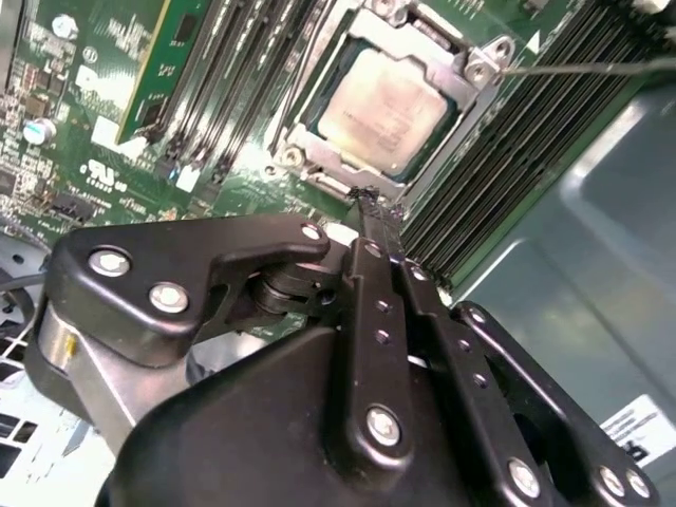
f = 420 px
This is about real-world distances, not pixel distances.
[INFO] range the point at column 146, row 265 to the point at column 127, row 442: 31 millimeters.
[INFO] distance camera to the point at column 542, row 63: 171 millimeters.
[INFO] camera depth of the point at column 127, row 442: 53 millimeters.
